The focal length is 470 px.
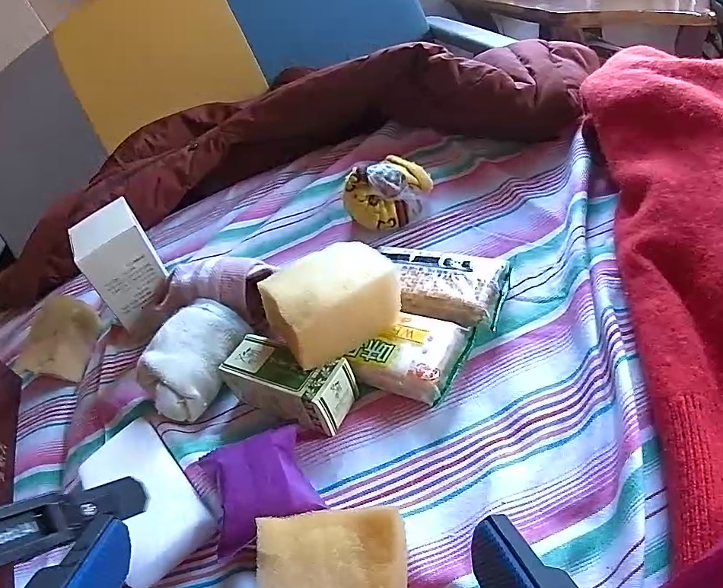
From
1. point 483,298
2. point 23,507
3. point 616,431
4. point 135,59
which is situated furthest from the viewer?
point 135,59

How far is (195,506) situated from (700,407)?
25.0cm

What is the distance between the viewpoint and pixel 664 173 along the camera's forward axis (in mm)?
249

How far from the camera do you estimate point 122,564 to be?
0.092m

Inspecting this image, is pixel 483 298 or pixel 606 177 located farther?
pixel 606 177

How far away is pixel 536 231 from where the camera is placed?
31.9cm

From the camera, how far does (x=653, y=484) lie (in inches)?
6.39

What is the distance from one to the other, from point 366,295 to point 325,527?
0.116m

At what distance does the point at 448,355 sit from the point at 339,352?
0.056m

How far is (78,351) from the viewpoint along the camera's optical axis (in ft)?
1.113

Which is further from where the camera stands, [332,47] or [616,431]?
[332,47]

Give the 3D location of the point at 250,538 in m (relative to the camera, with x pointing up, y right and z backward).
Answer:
(-0.106, -0.048, -0.182)

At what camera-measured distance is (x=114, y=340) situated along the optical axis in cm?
34.6

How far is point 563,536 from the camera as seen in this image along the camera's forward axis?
6.50 inches

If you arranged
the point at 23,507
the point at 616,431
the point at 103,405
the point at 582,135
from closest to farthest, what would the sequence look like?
the point at 23,507 < the point at 616,431 < the point at 103,405 < the point at 582,135

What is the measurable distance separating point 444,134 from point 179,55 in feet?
2.220

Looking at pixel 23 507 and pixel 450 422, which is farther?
pixel 450 422

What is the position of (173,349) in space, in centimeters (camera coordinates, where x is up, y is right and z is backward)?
(-3.1, -11.0, -25.9)

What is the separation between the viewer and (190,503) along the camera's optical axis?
0.678ft

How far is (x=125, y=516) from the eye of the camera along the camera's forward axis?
0.554ft

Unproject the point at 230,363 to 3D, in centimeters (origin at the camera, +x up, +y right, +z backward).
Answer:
(-3.8, -7.3, -25.5)

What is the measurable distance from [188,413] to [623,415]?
232 millimetres

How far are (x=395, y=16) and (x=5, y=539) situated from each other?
104.9 cm
